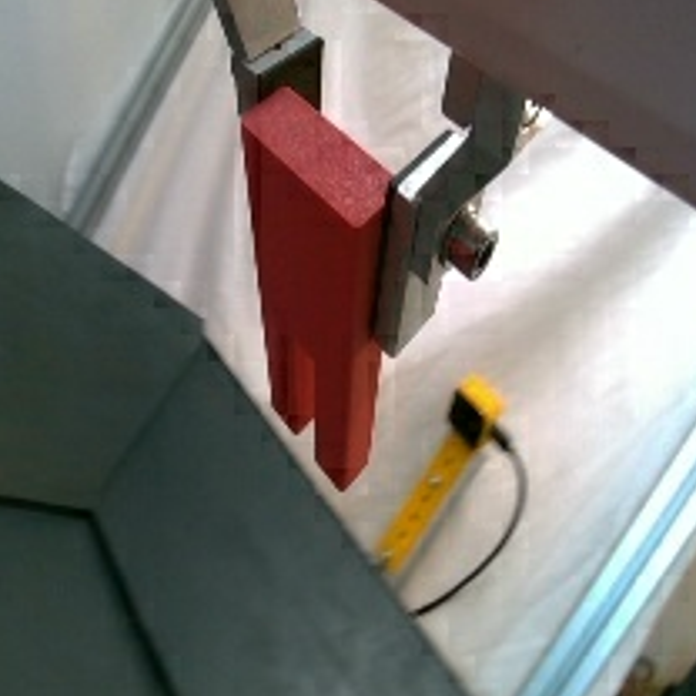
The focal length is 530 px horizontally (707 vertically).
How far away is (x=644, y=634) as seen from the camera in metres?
0.51

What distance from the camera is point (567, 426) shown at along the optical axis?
58.1cm

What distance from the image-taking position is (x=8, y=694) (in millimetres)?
314

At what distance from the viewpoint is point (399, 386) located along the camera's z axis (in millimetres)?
637

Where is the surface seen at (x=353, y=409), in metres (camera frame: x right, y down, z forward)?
(0.001, 0.014, 0.154)

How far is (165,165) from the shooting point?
3.015 feet

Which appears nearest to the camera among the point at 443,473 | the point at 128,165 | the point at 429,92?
the point at 443,473

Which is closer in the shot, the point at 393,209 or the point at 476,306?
the point at 393,209

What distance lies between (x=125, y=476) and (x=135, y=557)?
0.08 meters

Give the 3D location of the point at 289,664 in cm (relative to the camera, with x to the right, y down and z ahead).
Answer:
(-5.1, 20.5, 44.3)

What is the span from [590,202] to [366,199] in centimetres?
60.7

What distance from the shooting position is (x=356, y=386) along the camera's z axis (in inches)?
5.82

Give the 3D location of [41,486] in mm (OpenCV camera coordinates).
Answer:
(-279, 95, 451)

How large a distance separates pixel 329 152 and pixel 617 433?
0.53 m

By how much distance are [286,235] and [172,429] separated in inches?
19.18

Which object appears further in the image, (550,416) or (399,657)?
(550,416)

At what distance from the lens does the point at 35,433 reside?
44.9 centimetres

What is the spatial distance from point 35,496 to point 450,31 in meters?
0.49

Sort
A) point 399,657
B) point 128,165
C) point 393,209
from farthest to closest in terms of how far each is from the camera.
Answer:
point 128,165, point 399,657, point 393,209

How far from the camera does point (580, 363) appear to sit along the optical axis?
59.5 centimetres

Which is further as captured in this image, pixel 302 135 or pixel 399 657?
pixel 399 657

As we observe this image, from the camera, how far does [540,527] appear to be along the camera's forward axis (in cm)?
56.0

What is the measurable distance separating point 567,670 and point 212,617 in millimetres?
324
